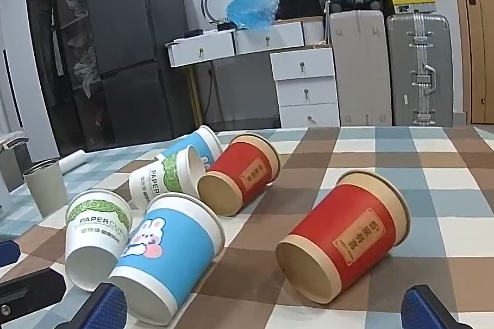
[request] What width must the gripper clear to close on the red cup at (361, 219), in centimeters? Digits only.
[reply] 5.8
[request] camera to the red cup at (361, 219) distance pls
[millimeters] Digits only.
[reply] 217
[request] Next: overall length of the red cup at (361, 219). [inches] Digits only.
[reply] 4.0
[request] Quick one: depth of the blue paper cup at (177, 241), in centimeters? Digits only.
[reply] 23.0
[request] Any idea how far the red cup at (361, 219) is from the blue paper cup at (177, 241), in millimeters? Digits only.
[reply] 129
